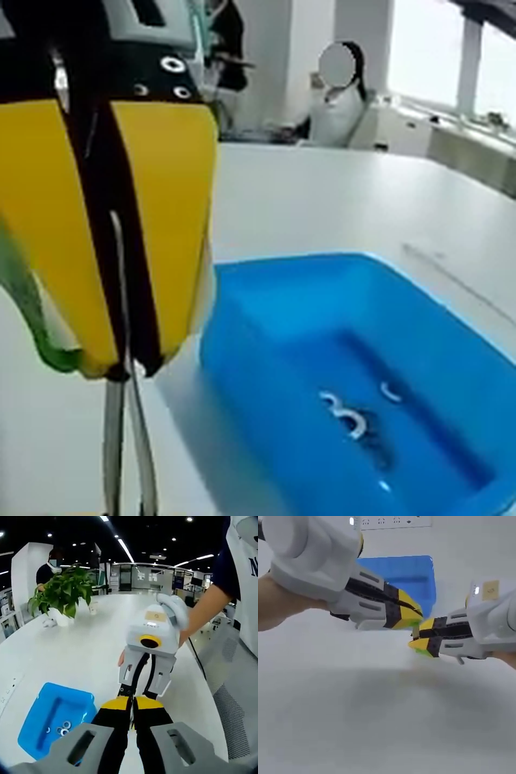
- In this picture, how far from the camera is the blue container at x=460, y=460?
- 201 millimeters
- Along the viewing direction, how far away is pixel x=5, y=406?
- 180 millimeters
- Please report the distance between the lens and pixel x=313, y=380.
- 242 millimeters
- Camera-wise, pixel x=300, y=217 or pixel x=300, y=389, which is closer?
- pixel x=300, y=389
